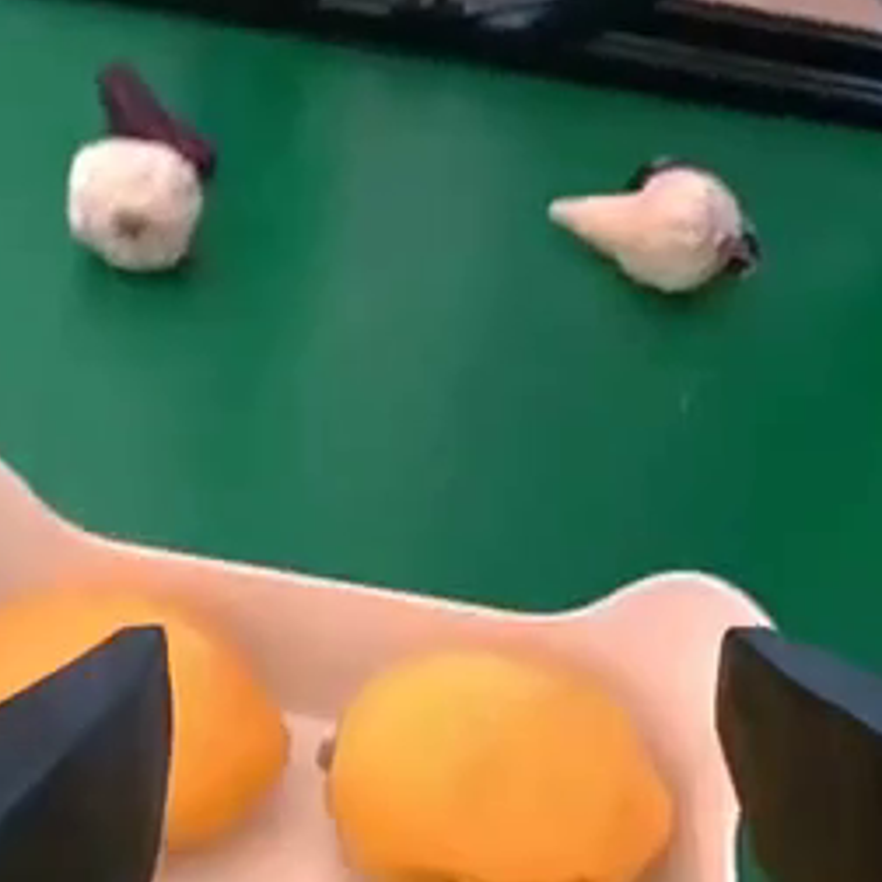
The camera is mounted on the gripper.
Input: In a mirror-image copy of this photo, is the whitish garlic-like bulb at (666, 229) to the left or right of the whitish garlic bulb at (138, 190)?
Output: left
Input: From the camera's view, does putting your hand on the left side of the whitish garlic bulb at (138, 190) and pushing move the whitish garlic bulb at (138, 190) toward the whitish garlic-like bulb at (666, 229)?
Output: yes
